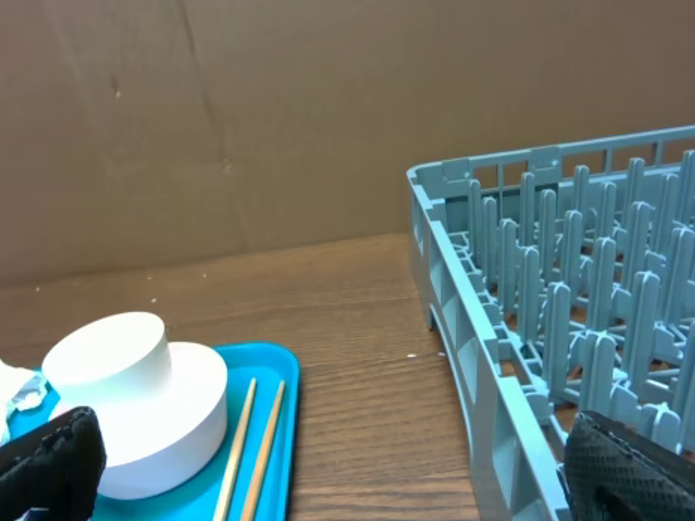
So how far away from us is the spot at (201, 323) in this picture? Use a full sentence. The spot at (201, 323) is at a depth of 19.6 in.
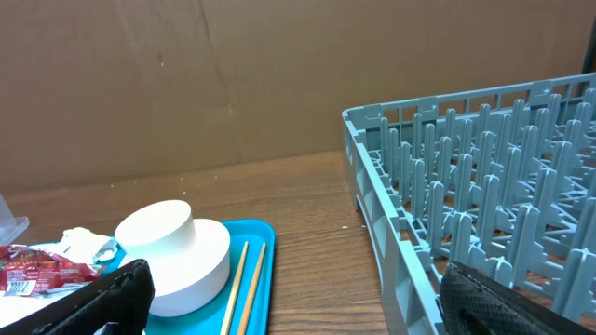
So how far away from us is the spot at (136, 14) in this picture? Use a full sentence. The spot at (136, 14) is at a depth of 20.5 in.
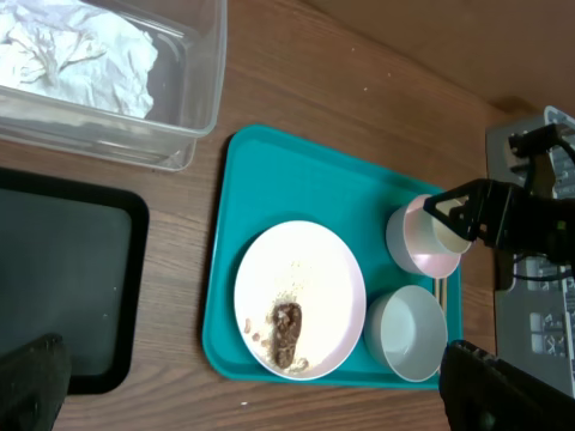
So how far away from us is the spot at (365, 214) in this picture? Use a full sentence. The spot at (365, 214) is at a depth of 22.6 in.
